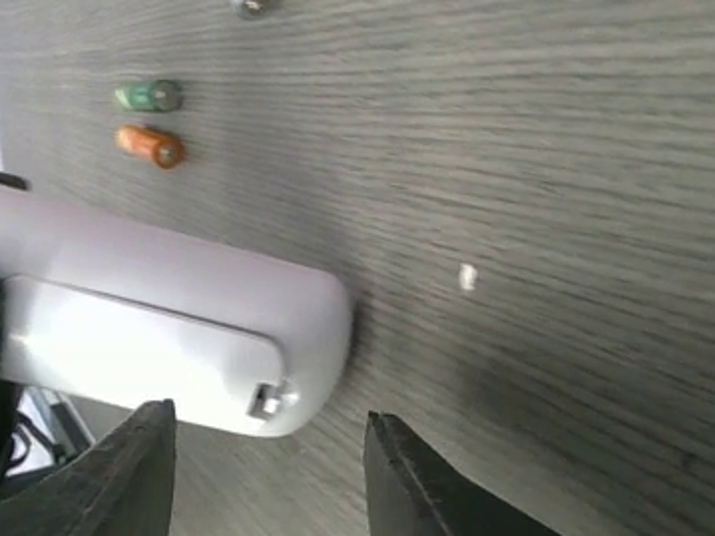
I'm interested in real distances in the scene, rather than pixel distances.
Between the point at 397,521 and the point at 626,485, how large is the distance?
0.04m

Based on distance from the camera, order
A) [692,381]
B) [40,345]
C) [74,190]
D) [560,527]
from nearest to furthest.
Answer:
1. [692,381]
2. [560,527]
3. [40,345]
4. [74,190]

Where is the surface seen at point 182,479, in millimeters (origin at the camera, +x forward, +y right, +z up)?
(317, -74, -89)

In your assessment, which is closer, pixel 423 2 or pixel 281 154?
pixel 423 2

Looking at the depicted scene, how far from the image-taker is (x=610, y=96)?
111 mm

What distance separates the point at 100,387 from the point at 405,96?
0.09 metres

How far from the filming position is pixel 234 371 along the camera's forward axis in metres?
0.16

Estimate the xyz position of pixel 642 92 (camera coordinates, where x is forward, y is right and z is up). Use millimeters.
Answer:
(107, 37, 22)

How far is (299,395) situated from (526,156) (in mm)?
72

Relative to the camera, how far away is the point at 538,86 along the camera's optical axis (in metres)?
0.12

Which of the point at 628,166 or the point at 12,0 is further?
the point at 12,0

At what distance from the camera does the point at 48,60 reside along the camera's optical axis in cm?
41.0

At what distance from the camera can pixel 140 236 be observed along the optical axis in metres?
0.16

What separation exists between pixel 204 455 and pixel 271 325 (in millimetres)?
144

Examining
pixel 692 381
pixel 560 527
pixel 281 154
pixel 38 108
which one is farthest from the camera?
pixel 38 108

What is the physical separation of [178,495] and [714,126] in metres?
0.28

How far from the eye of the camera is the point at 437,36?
14.0cm

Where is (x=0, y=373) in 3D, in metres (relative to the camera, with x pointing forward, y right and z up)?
(0.158, -0.076, -0.022)

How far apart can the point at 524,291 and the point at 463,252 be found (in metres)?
0.02

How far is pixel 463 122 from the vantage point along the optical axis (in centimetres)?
13.7

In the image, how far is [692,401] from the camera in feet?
0.35

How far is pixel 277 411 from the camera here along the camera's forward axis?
0.548 ft

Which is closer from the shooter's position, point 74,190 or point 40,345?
point 40,345
